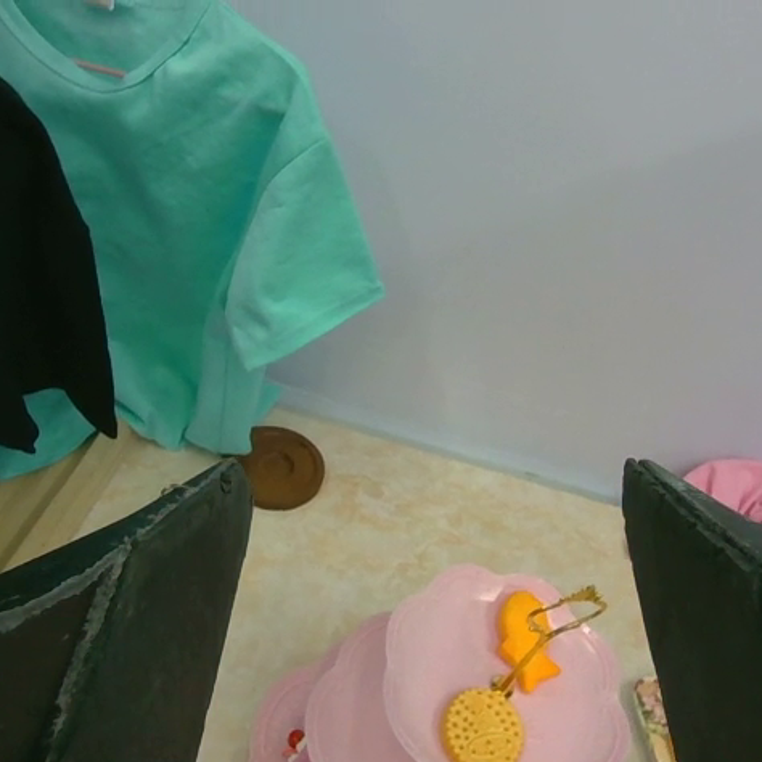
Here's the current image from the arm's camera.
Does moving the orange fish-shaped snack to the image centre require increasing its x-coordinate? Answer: No.
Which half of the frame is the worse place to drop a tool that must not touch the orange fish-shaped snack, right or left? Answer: Right.
